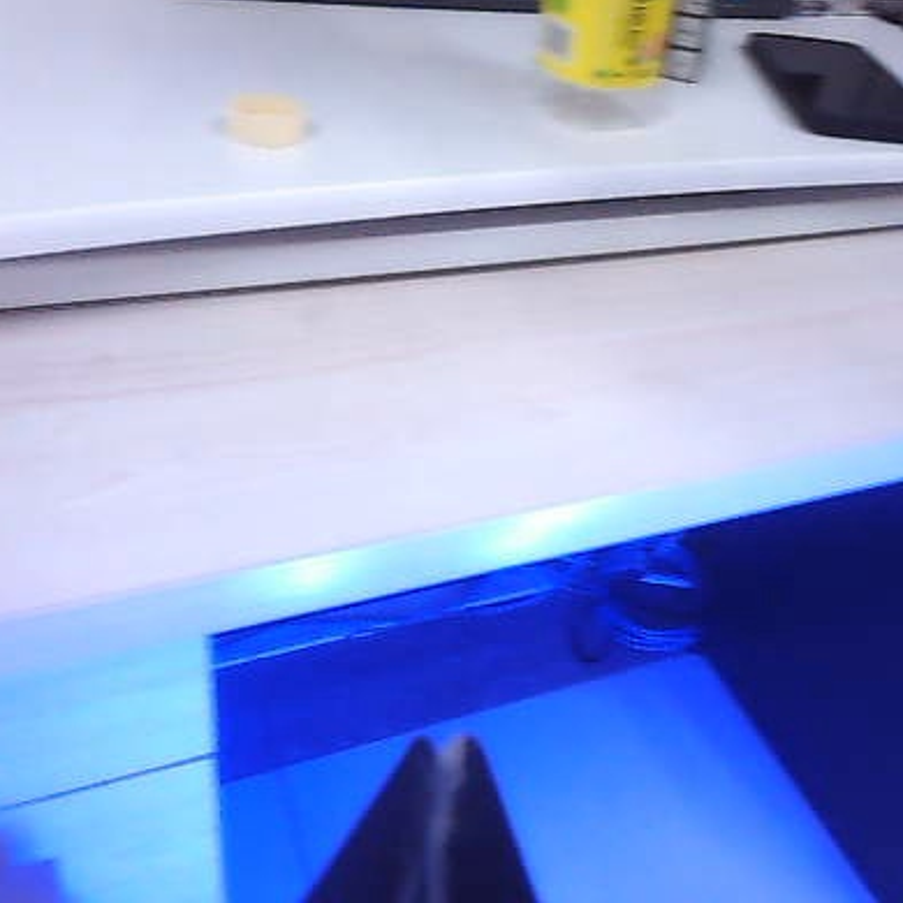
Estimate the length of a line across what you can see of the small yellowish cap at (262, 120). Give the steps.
Physical size ~ 3.4 cm
Edges: (228, 120), (306, 120)
Size in the image = 306 - 228 = 78 px
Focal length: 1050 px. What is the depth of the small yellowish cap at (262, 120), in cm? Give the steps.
Depth = focal length * physical size / size in the image = 1050 * 3.4 / 78 = 45.8 cm
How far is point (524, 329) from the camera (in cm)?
48.2
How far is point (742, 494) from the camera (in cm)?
42.4
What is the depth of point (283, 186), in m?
0.44
